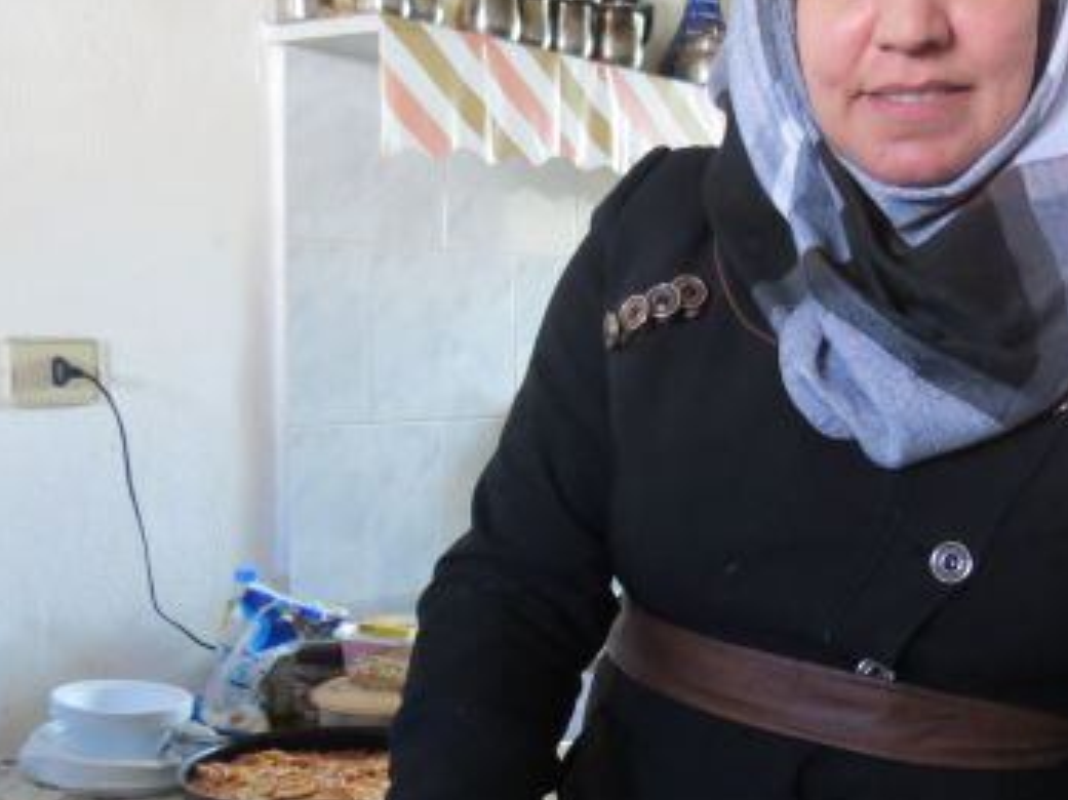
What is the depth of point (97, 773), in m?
2.090
